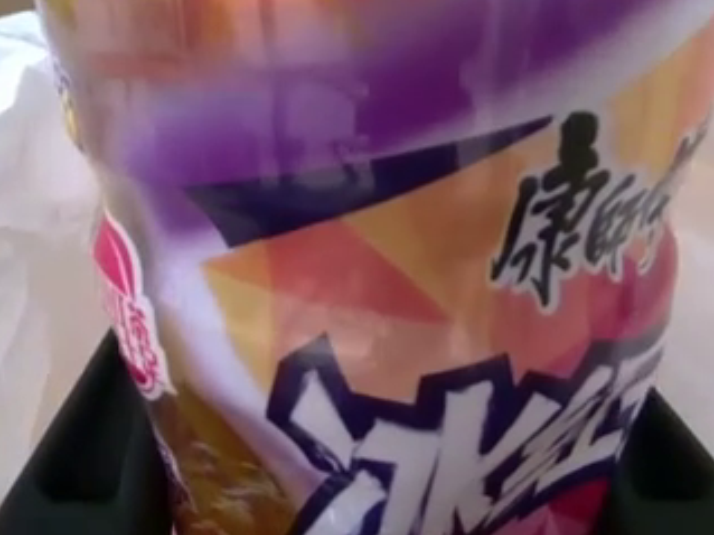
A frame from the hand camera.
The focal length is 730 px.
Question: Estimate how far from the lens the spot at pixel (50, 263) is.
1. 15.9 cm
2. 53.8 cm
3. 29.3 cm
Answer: 1. 15.9 cm

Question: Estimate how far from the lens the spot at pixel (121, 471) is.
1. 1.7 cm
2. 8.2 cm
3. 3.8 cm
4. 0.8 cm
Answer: 2. 8.2 cm

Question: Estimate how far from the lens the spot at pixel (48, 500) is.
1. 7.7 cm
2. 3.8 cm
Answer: 1. 7.7 cm

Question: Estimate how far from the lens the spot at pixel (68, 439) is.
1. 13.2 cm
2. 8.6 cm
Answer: 2. 8.6 cm

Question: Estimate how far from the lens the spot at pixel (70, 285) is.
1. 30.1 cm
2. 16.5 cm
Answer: 2. 16.5 cm

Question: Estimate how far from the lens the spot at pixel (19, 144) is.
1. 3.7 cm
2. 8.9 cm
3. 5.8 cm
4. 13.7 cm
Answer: 4. 13.7 cm

